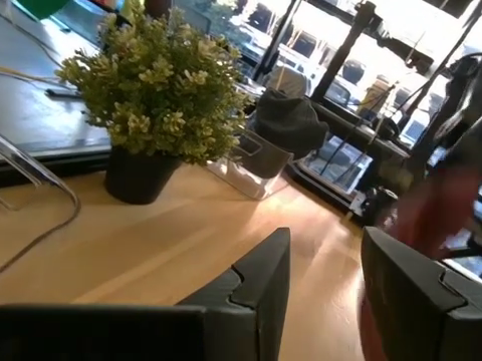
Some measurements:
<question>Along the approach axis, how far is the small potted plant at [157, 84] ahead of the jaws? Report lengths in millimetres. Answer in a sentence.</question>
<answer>The forward offset of the small potted plant at [157, 84] from the gripper's fingertips along the gripper's pointing direction is 213 mm.</answer>
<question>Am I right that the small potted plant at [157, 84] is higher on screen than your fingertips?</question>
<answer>Yes.</answer>
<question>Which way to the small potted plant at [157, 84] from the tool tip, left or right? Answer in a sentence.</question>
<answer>Horizontally, the small potted plant at [157, 84] is offset from the gripper to the left.</answer>
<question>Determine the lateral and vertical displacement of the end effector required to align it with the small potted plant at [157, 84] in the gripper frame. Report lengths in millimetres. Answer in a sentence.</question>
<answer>In the end effector's frame, pointing the fingers straight at the small potted plant at [157, 84] calls for a shift of 131 mm left and 40 mm up.</answer>
